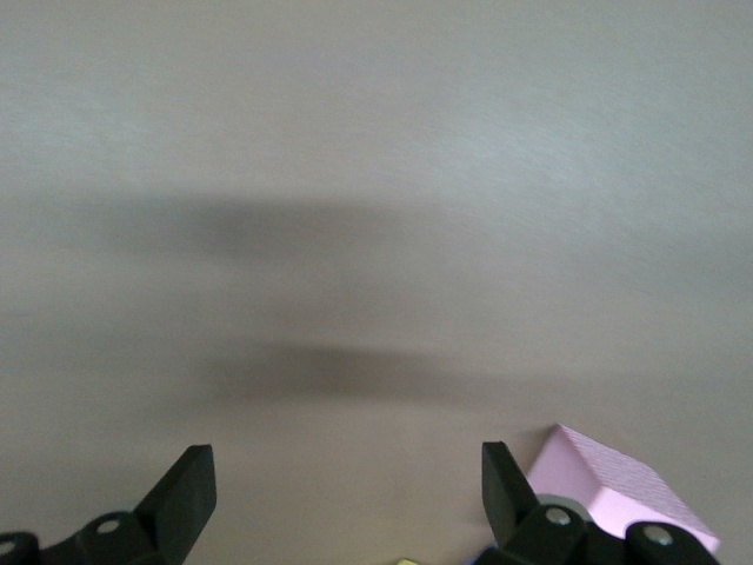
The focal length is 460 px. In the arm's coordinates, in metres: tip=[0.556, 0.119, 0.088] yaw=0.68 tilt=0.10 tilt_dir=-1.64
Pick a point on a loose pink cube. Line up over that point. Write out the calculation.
Loose pink cube: pixel (618, 490)
Where the gripper would land: (369, 360)
Offset right in the image ~ 0.117 m
Offset up in the image ~ -0.043 m
Image right, in the arm's axes = (cos(yaw), sin(yaw)) = (cos(0.68), sin(0.68)) = (0.778, 0.629)
Image up, in the arm's axes = (-sin(yaw), cos(yaw)) = (-0.629, 0.778)
Move = offset right * image right + offset up * image up = 0.117 * (0.778, 0.629) + (-0.043) * (-0.629, 0.778) = (0.118, 0.040) m
New position = tip + move = (0.556, 0.119) + (0.118, 0.040) = (0.674, 0.159) m
Length of the move = sqrt(0.118**2 + 0.040**2) = 0.125 m
Lined up already (within 0.02 m)? 0.125 >= 0.02, so no
